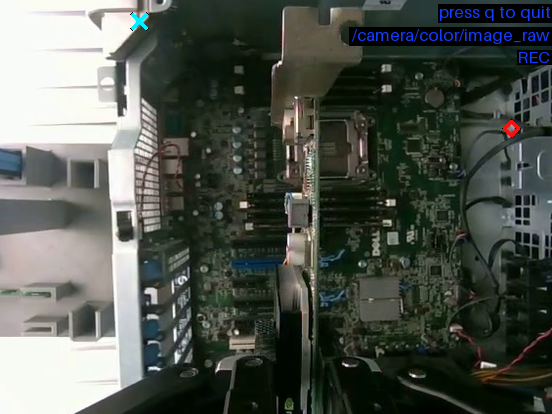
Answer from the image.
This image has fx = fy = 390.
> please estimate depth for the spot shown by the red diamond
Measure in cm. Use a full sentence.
From the lens, the spot shown by the red diamond is about 41.5 centimeters away.
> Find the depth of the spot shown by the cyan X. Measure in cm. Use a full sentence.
The spot shown by the cyan X lies at roughly 25.0 centimeters from the camera.
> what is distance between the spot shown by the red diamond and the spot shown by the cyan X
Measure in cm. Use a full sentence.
The real-world distance between the spot shown by the red diamond and the spot shown by the cyan X is approximately 38.4 centimeters.
